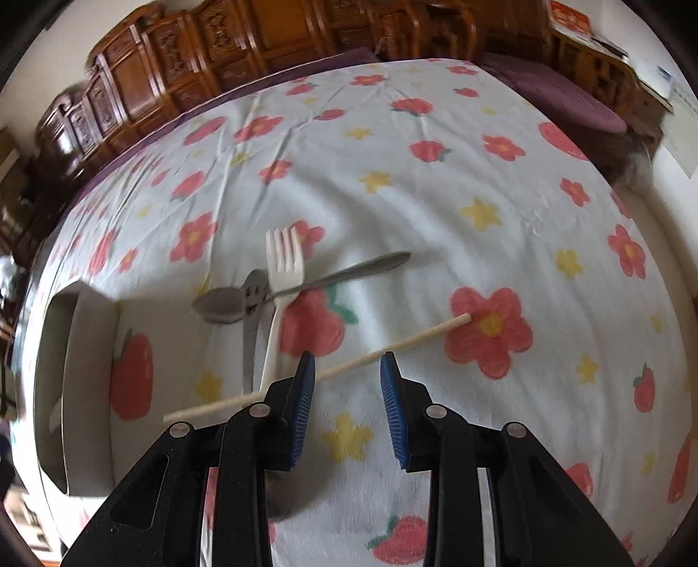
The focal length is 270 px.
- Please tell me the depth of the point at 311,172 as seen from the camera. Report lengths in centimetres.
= 21.8
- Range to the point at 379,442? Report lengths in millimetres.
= 122
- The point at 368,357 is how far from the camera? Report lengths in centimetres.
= 14.3
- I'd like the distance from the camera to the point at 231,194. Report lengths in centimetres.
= 22.8
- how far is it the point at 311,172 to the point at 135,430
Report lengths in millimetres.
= 266
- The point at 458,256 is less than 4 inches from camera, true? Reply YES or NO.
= NO.
